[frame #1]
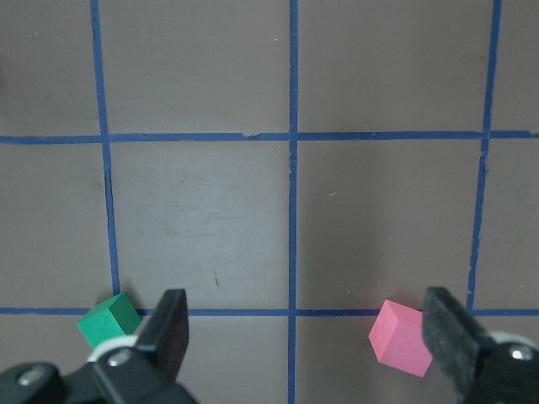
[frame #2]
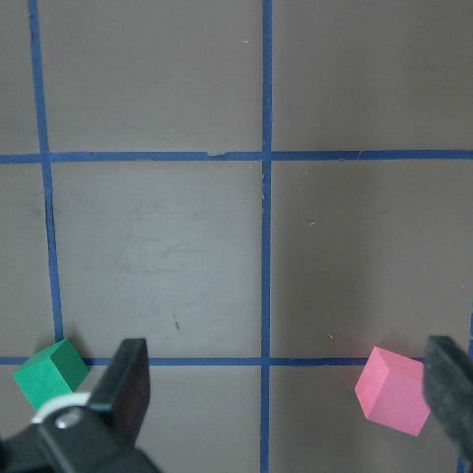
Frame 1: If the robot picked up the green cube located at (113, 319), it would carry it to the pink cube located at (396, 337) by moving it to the right in the frame.
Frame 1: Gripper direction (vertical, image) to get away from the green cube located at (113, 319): up.
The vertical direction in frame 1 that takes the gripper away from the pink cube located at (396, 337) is up.
